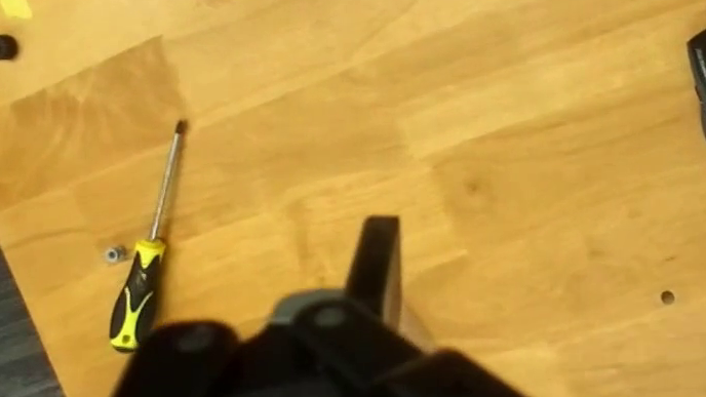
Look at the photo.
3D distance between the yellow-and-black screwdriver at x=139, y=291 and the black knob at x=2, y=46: 0.228 m.
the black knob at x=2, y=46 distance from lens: 0.648 m.
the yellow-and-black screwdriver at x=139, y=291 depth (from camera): 0.631 m.
